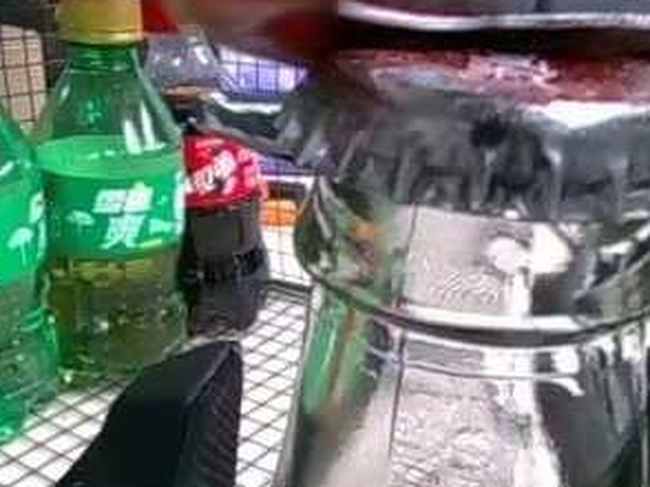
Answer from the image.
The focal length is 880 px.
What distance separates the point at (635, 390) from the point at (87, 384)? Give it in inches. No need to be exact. About 14 inches
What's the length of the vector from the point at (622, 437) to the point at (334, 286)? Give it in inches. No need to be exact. About 1 inch
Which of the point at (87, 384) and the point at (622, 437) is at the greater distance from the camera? The point at (87, 384)
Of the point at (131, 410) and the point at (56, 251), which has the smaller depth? The point at (131, 410)
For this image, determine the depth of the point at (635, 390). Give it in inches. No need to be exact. About 3 inches
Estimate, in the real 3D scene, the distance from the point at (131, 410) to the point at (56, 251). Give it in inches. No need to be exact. About 12 inches
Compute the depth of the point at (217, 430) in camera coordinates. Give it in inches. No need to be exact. About 3 inches
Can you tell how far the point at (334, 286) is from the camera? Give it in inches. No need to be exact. About 3 inches
